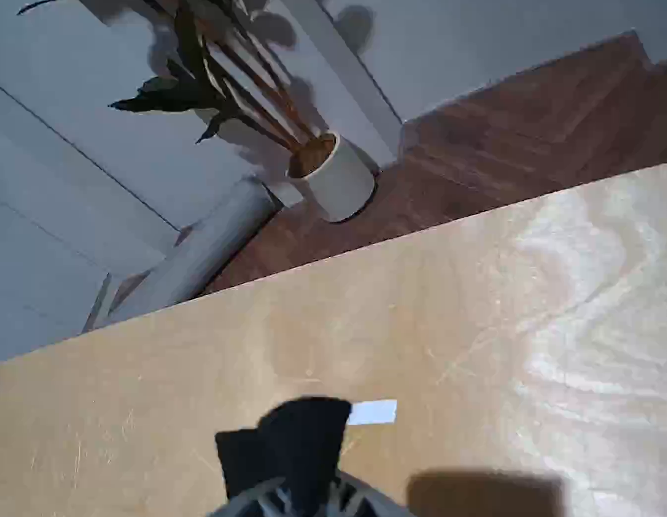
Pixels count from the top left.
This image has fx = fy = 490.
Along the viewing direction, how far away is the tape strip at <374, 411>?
About 21.2 centimeters
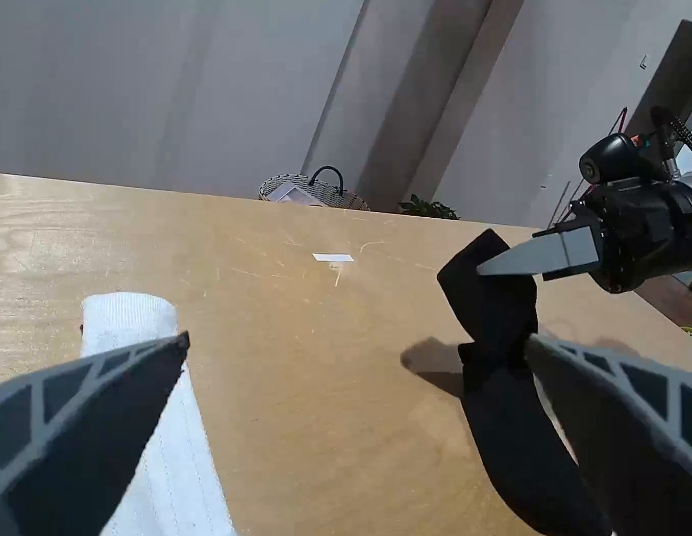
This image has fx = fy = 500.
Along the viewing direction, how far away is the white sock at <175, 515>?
About 22.9 centimeters
